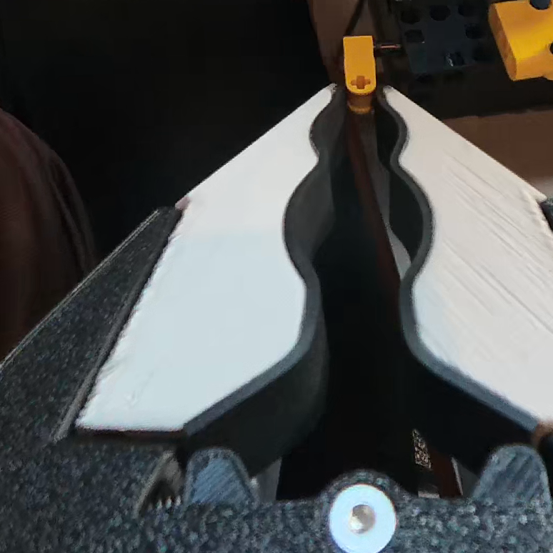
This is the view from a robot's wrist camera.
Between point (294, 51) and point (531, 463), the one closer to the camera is point (531, 463).
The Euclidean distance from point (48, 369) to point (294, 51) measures 25cm.
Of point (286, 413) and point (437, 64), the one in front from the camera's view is point (286, 413).
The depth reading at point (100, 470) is 7cm.
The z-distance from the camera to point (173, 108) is 29cm.
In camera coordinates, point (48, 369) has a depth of 8cm.
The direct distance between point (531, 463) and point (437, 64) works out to 11cm.
